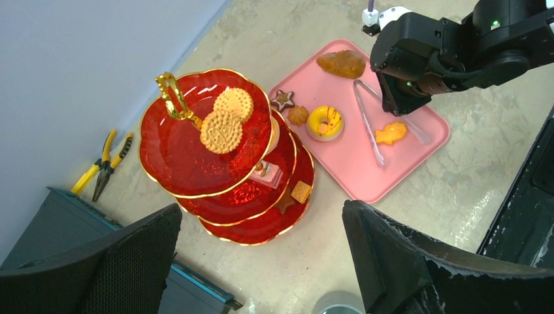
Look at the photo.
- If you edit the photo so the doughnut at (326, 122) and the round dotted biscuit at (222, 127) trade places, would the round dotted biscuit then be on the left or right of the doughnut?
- right
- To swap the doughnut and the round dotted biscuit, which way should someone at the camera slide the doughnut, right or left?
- left
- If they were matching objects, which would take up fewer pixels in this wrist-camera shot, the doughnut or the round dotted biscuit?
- the doughnut
